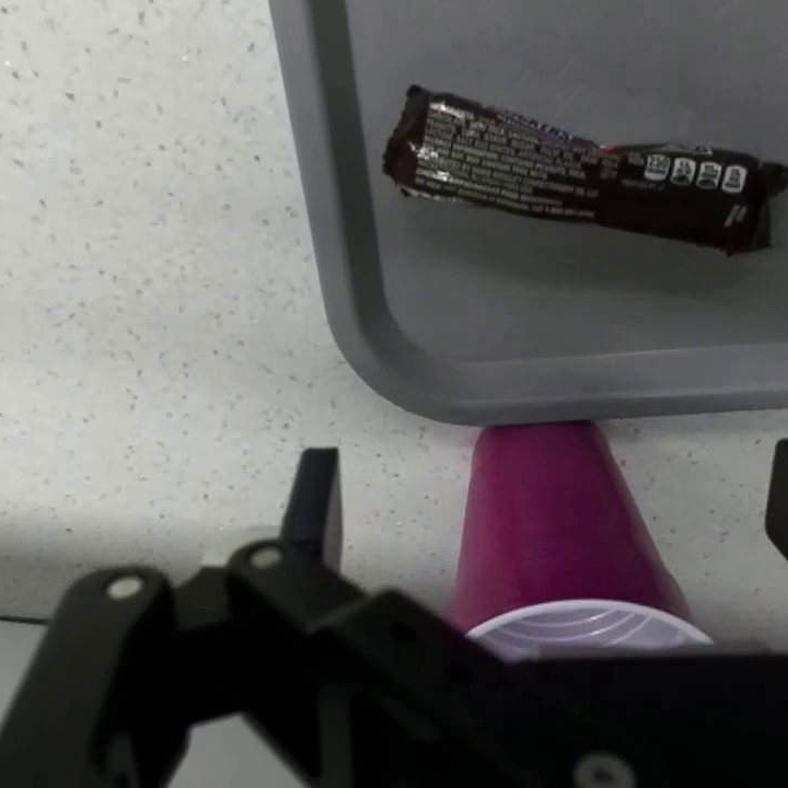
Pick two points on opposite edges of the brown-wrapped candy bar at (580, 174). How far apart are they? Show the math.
Physical span ≈ 12.3 cm
Edge pixels: (391, 136), (769, 213)
Span in the image = √((769 − 391)² + (213 − 136)²) = 386 px
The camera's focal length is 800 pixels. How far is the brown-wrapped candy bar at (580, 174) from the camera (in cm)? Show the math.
Distance = focal length × physical span / span in the image = 800 × 12.3 / 386 = 25.5 cm
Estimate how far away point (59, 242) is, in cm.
29.5
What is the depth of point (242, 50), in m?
0.254
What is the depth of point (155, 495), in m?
0.365
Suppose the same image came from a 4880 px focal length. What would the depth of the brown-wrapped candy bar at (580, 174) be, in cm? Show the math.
Distance = focal length × physical span / span in the image = 4880 × 12.3 / 386 = 155.5 cm
